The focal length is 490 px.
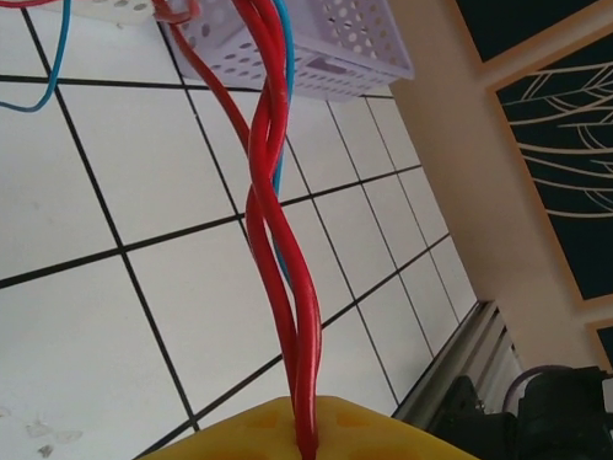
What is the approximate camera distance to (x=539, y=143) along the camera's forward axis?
0.649 m

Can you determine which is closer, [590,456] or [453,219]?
[590,456]

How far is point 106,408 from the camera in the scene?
0.735 ft

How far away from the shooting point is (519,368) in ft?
2.324

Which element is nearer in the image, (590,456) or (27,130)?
(27,130)

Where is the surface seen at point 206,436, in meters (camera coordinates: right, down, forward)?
(-0.015, 0.032, 0.074)

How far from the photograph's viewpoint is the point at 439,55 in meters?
0.690

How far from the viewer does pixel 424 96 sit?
2.328ft

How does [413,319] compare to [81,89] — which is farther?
[413,319]

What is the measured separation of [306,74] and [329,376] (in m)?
0.244

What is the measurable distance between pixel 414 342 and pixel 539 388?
120 millimetres

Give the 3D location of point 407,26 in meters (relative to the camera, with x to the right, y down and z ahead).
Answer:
(0.144, -0.290, 0.703)

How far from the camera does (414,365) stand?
18.45 inches

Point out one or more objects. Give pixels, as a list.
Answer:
- blue cable [288,63]

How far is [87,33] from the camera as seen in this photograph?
11.52 inches

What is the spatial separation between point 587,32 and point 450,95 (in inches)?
6.88

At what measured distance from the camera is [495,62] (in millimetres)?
657

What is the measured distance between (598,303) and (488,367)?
18.2 cm
